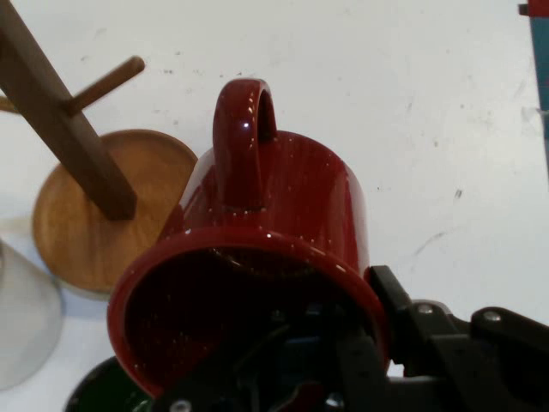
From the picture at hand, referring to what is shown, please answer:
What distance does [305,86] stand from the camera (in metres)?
0.491

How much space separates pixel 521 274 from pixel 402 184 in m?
0.111

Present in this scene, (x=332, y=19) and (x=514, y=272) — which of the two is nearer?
(x=514, y=272)

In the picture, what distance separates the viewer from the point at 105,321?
40.5cm

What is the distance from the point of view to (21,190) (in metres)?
0.467

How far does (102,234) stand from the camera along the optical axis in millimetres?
421

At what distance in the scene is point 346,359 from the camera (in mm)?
108

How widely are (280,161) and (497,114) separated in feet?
1.143

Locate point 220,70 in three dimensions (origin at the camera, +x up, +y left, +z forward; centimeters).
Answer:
(13.2, 5.4, 51.1)

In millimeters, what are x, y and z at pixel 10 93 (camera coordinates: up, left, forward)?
(62, 147, 291)

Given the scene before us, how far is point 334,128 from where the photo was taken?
0.464m

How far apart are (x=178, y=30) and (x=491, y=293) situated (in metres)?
0.392

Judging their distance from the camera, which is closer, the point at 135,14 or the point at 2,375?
the point at 2,375

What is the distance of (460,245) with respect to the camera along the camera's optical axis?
1.315ft

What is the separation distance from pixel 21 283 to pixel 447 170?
33.3cm

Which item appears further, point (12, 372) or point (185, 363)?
point (12, 372)

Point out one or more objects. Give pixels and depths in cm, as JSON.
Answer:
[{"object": "red mug", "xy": [283, 215], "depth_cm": 14.1}]

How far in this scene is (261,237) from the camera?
0.430 feet
